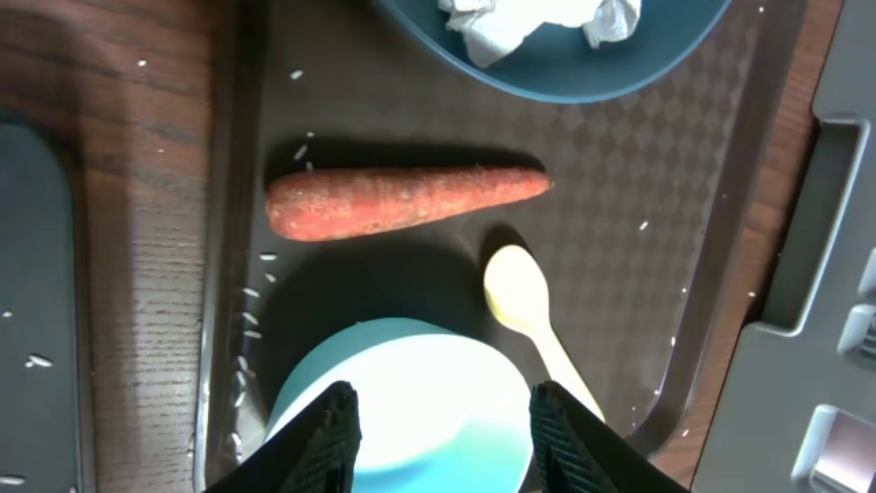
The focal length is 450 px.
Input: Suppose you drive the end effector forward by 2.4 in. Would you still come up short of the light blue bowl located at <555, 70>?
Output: Yes.
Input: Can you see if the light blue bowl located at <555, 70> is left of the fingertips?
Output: No.
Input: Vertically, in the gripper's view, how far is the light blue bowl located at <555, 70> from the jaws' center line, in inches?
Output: 2.3 in up.
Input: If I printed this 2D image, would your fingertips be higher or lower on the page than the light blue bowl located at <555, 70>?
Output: Lower.
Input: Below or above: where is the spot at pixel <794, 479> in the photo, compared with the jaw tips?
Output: Below.
